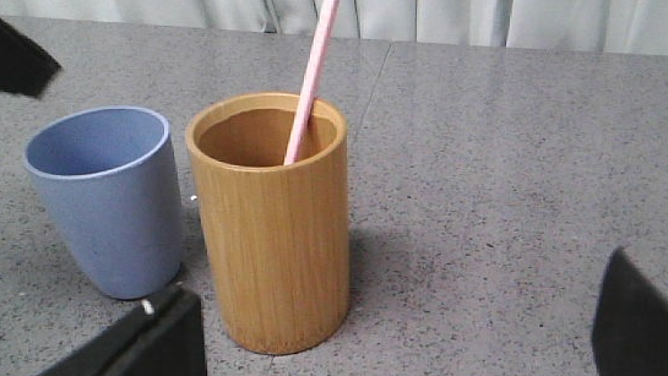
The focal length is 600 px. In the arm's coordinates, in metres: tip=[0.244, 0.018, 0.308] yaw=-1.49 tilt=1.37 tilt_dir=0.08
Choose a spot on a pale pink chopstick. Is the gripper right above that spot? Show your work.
Pale pink chopstick: at (316, 52)
Spot straight below the gripper: below the picture
Error right in the picture ~ -0.040 m
Error up in the picture ~ 0.225 m
Picture right, in the arm's axes = (cos(yaw), sin(yaw)) = (cos(-1.49), sin(-1.49)) = (0.081, -0.997)
Picture up, in the arm's axes = (-sin(yaw), cos(yaw)) = (0.997, 0.081)
Move = error right * picture right + error up * picture up = -0.040 * (0.081, -0.997) + 0.225 * (0.997, 0.081) = (0.221, 0.058) m
Target = tip + move = (0.244, 0.018) + (0.221, 0.058) = (0.465, 0.076) m
Distance to move = sqrt(0.221**2 + 0.058**2) = 0.228 m
Lined up (within 0.02 m)? 0.228 >= 0.02, so no
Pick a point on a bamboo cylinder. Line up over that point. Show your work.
Bamboo cylinder: at (271, 229)
Spot straight below the gripper: below the picture
Error right in the picture ~ -0.063 m
Error up in the picture ~ 0.155 m
Picture right, in the arm's axes = (cos(yaw), sin(yaw)) = (cos(-1.49), sin(-1.49)) = (0.081, -0.997)
Picture up, in the arm's axes = (-sin(yaw), cos(yaw)) = (0.997, 0.081)
Move = error right * picture right + error up * picture up = -0.063 * (0.081, -0.997) + 0.155 * (0.997, 0.081) = (0.149, 0.075) m
Target = tip + move = (0.244, 0.018) + (0.149, 0.075) = (0.393, 0.093) m
Distance to move = sqrt(0.149**2 + 0.075**2) = 0.167 m
Lined up before moving (within 0.02 m)? 0.167 >= 0.02, so no
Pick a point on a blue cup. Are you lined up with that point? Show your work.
Blue cup: at (109, 199)
Spot straight below the gripper: below the picture
Error right in the picture ~ -0.155 m
Error up in the picture ~ 0.187 m
Picture right, in the arm's axes = (cos(yaw), sin(yaw)) = (cos(-1.49), sin(-1.49)) = (0.081, -0.997)
Picture up, in the arm's axes = (-sin(yaw), cos(yaw)) = (0.997, 0.081)
Move = error right * picture right + error up * picture up = -0.155 * (0.081, -0.997) + 0.187 * (0.997, 0.081) = (0.174, 0.170) m
Target = tip + move = (0.244, 0.018) + (0.174, 0.170) = (0.418, 0.188) m
Distance to move = sqrt(0.174**2 + 0.170**2) = 0.243 m
Lined up (within 0.02 m)? 0.243 >= 0.02, so no
